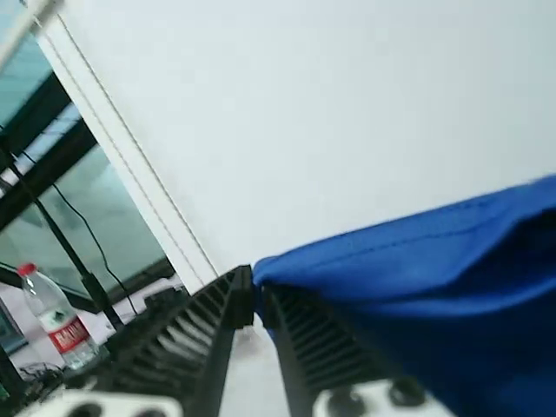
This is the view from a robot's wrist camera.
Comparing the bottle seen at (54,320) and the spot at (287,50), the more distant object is the bottle seen at (54,320).
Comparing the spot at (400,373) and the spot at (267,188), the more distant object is the spot at (267,188).
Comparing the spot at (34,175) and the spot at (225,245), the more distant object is the spot at (34,175).
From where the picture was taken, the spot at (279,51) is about 46.7 centimetres away.
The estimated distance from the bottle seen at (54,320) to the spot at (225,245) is 41.2 centimetres.
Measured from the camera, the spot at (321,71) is 45.4 centimetres away.
